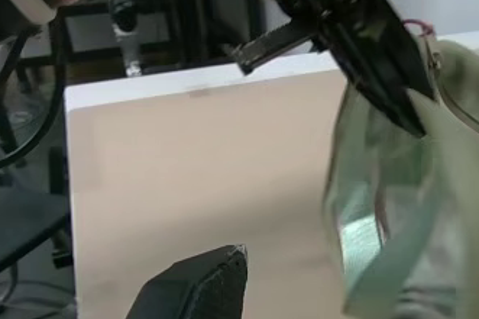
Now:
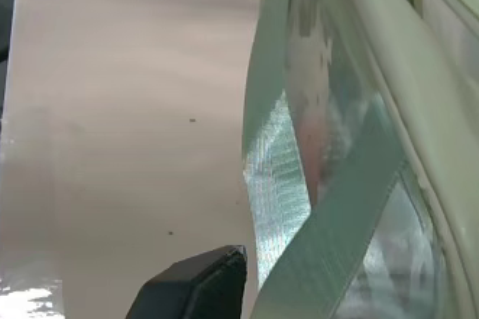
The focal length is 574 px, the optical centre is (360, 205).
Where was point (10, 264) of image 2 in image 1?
out of view
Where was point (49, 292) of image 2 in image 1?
out of view
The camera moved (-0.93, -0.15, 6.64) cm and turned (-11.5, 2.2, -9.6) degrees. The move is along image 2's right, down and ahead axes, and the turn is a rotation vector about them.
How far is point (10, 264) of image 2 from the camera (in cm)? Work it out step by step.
Same point in image 1: out of view, so can't triangulate
Depth by eye ≈ 24.8 cm
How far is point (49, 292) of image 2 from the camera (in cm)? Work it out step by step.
Same point in image 1: out of view, so can't triangulate
Depth by eye ≈ 24.3 cm
